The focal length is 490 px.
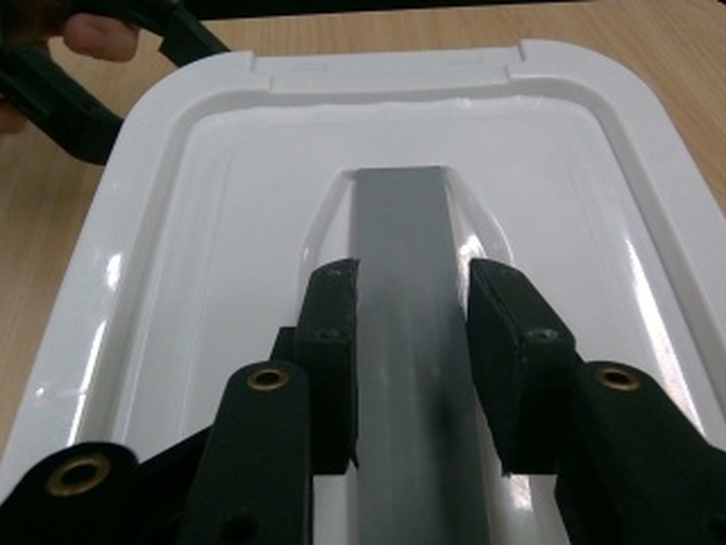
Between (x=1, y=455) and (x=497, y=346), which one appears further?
(x=1, y=455)

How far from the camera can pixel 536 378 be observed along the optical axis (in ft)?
0.24

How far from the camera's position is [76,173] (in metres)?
0.32

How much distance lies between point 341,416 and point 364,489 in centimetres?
2.1

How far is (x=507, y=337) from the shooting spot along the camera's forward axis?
0.256 ft

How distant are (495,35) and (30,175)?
0.36 m

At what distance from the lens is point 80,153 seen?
6.99 inches

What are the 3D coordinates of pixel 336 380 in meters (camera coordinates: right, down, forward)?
(-0.004, 0.017, 0.076)

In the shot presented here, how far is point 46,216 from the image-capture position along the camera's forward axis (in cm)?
30.4

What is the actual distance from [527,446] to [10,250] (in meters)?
0.32

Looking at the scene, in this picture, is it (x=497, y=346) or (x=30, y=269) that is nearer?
(x=497, y=346)

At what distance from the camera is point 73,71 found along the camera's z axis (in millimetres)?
382

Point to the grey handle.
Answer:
(411, 262)

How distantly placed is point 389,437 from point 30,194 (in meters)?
0.32

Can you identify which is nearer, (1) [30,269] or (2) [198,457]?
(2) [198,457]

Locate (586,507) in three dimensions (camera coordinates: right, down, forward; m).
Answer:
(0.030, 0.032, 0.065)

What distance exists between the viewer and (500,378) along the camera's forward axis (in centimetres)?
8.2

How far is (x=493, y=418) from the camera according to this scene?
3.35 inches
